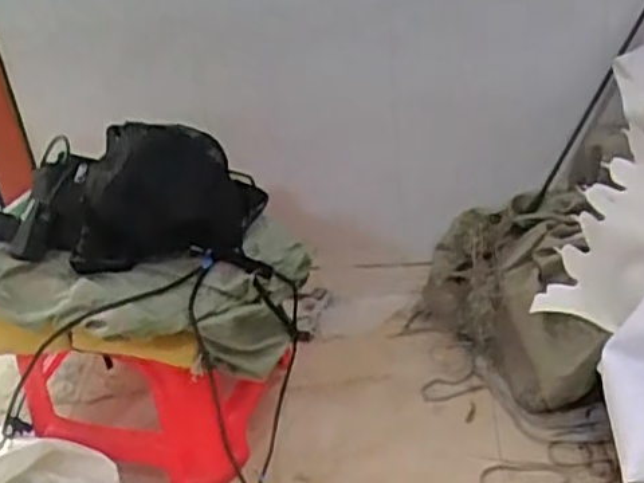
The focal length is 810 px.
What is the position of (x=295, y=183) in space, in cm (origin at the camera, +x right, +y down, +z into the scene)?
(-4.3, -9.5, 131.4)

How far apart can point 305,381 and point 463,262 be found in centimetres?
31.9

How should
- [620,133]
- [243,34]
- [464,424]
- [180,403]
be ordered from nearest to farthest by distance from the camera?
[243,34] < [180,403] < [464,424] < [620,133]

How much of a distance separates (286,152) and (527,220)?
0.401 meters

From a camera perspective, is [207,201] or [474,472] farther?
[474,472]

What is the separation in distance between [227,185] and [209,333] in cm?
16.8

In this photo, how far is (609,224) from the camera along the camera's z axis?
1.152 m

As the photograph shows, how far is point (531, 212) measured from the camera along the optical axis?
132.4 cm

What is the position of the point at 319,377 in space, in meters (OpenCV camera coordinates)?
(-0.003, 0.198, 1.172)

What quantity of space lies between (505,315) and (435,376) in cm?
13.7

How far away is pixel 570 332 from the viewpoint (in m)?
1.084

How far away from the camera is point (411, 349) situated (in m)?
1.242

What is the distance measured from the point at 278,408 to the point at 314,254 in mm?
360

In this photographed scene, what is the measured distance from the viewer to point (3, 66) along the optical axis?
116.9cm

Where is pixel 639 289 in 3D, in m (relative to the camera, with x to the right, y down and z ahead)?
(0.455, 0.068, 1.153)

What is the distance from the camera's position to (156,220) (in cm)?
86.4

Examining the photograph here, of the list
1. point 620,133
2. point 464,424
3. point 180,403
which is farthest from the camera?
point 620,133

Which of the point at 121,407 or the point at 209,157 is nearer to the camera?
the point at 209,157

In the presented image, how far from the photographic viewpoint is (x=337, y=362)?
1.201 meters

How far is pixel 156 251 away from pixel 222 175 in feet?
0.369

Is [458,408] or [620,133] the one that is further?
[620,133]

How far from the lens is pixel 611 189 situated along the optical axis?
1.181m

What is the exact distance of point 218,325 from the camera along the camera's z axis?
88.8cm
